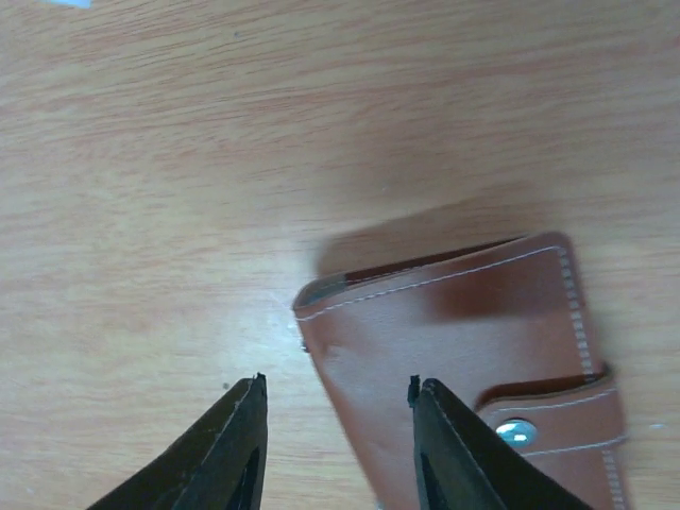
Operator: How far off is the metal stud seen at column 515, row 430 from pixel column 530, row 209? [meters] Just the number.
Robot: 0.061
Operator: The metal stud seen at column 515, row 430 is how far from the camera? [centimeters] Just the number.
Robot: 11.4
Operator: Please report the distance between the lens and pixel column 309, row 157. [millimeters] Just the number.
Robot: 120
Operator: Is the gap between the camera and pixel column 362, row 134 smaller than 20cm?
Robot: Yes
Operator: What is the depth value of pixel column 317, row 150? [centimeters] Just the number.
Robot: 11.9
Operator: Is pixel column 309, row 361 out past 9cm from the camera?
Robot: Yes
